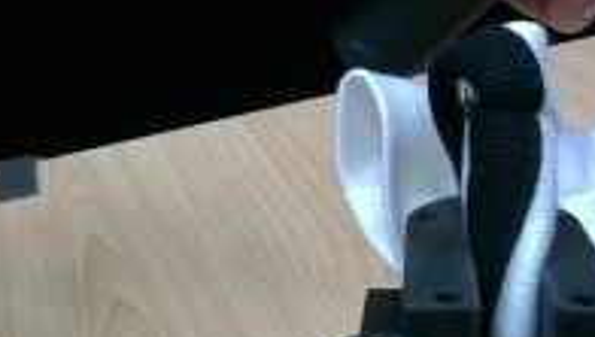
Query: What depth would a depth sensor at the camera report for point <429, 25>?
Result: 16.1 cm
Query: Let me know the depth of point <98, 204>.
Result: 40.1 cm
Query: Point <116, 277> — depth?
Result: 34.3 cm
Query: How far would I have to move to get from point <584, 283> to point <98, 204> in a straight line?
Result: 35.7 cm
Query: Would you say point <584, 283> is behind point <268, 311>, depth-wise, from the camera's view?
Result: no
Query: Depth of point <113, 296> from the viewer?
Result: 33.2 cm
